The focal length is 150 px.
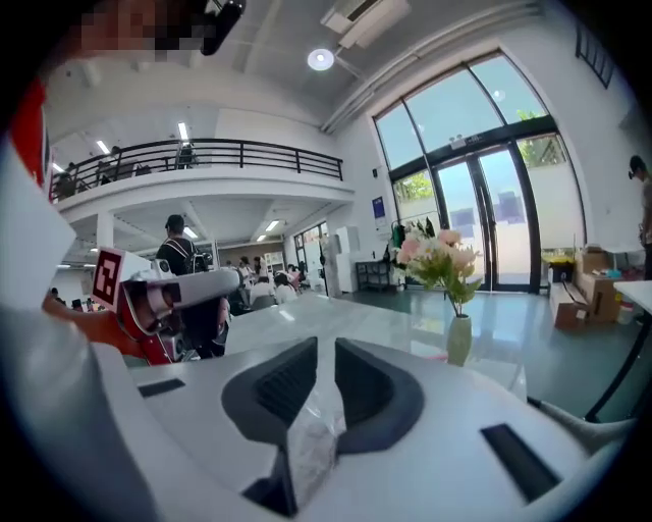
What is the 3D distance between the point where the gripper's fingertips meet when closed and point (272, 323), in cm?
72.1

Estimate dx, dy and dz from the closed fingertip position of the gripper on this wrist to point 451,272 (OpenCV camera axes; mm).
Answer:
(236, -31, 133)

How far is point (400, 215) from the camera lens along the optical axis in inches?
122.49

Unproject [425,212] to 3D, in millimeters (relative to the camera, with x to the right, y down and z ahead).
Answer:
(1912, -950, 2656)

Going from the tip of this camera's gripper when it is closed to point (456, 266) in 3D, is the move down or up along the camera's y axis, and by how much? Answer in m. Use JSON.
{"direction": "up", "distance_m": 0.042}

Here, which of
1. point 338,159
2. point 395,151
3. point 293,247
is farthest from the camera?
point 293,247

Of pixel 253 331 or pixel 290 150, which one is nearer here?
pixel 253 331

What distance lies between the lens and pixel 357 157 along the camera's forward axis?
3396 millimetres

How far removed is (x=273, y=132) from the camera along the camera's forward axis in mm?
2878

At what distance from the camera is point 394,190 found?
3096mm

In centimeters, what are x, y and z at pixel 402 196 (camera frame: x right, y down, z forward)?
(161.5, -139.5, 298.4)

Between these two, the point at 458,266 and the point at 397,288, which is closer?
the point at 458,266

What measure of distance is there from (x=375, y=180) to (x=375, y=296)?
2540mm

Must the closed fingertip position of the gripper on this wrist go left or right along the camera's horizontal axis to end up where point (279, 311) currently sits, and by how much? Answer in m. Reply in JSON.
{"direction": "left", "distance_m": 0.290}

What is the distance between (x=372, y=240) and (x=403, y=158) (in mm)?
1963

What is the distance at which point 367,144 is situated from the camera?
3.086 metres

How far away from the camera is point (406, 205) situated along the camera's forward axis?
9.690 ft

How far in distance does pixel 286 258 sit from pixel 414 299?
5.061m

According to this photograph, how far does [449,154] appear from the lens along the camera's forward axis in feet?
6.463

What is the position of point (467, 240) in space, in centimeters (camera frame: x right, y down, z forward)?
(241.6, -36.1, 212.1)

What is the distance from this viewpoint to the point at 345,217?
161.36 inches

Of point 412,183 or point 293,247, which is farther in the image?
point 293,247

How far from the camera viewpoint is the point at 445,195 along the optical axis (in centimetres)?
227.3

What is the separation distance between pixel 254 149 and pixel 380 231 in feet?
10.678

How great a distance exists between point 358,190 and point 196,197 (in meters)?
3.426

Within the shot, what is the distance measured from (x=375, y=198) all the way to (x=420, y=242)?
11.156ft

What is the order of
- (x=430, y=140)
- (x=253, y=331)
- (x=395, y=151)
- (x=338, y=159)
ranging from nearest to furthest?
(x=253, y=331)
(x=430, y=140)
(x=395, y=151)
(x=338, y=159)
